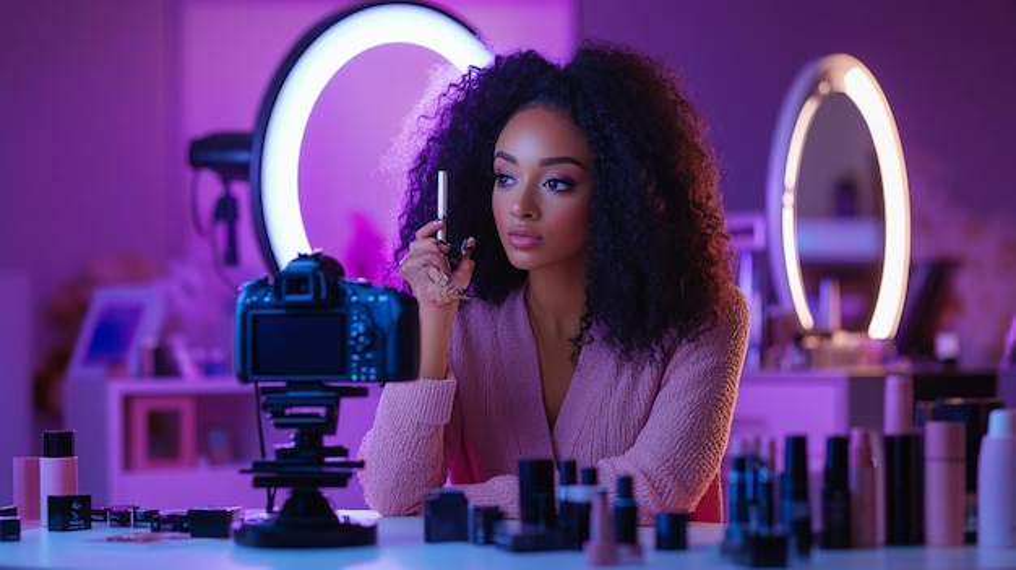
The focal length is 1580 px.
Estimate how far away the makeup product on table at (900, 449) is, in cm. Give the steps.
Edge pixels: (901, 374), (905, 545)
Actual span ≈ 16.7 cm
Span in pixels = √((905 − 901)² + (545 − 374)²) = 171 px
Depth = focal length × actual span ÷ span in pixels = 1580 × 16.7 ÷ 171 = 154.3 cm
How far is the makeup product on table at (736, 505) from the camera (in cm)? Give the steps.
Edge pixels: (743, 451), (733, 559)
Actual span ≈ 10.5 cm
Span in pixels = √((743 − 733)² + (559 − 451)²) = 108 px
Depth = focal length × actual span ÷ span in pixels = 1580 × 10.5 ÷ 108 = 153.6 cm
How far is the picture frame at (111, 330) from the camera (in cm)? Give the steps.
Edge pixels: (69, 375), (164, 291)
Actual span ≈ 33.8 cm
Span in pixels = √((164 − 69)² + (375 − 291)²) = 127 px
Depth = focal length × actual span ÷ span in pixels = 1580 × 33.8 ÷ 127 = 420.5 cm
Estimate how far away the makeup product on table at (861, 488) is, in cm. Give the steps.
Edge pixels: (861, 428), (865, 548)
Actual span ≈ 11.7 cm
Span in pixels = √((865 − 861)² + (548 − 428)²) = 120 px
Depth = focal length × actual span ÷ span in pixels = 1580 × 11.7 ÷ 120 = 154.1 cm
